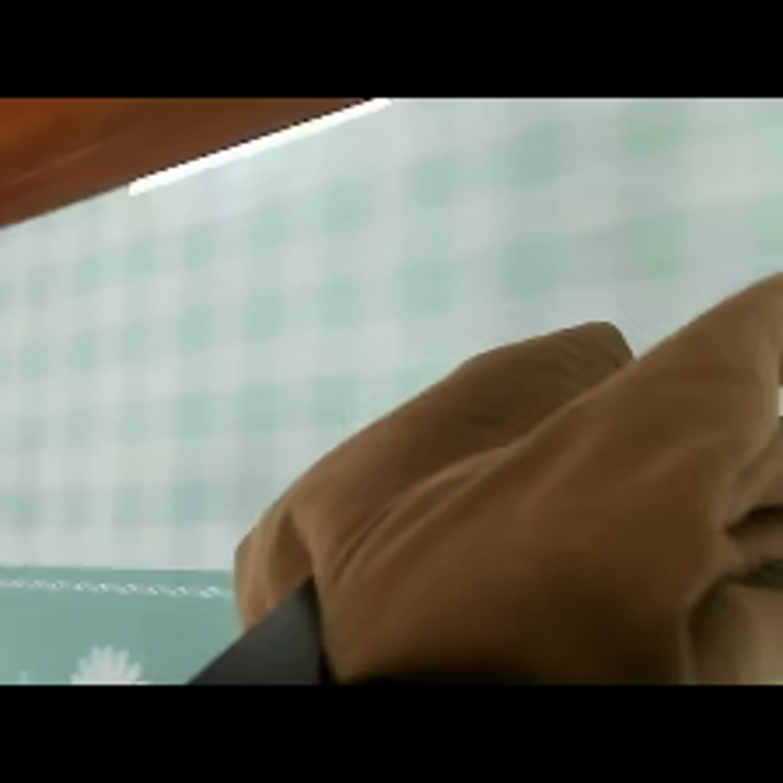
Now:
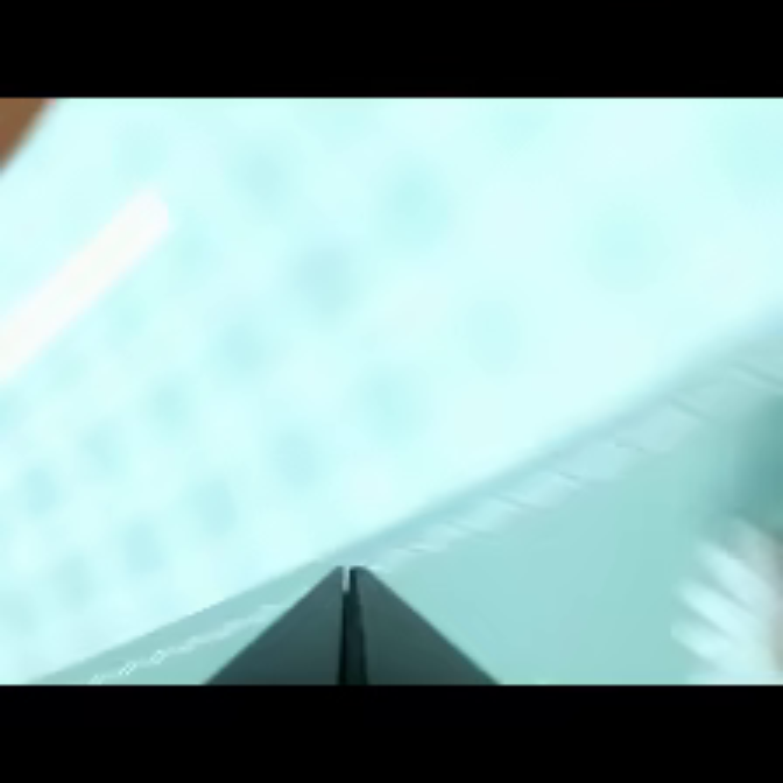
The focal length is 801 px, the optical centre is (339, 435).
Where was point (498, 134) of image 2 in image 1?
out of view
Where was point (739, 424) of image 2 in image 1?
out of view
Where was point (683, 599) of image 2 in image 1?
out of view
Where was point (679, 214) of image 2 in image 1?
out of view
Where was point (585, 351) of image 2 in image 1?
out of view
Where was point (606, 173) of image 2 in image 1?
out of view
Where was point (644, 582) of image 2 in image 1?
out of view
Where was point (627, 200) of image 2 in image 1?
out of view
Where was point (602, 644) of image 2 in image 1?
out of view
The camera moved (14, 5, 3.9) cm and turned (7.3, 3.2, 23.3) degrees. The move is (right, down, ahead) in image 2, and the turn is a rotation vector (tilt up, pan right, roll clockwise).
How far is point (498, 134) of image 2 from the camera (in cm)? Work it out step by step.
Match in image 1: out of view, so can't triangulate
Estimated depth ~ 43.0 cm
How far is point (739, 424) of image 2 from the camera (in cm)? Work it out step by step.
Match in image 1: out of view, so can't triangulate
Estimated depth ~ 38.3 cm
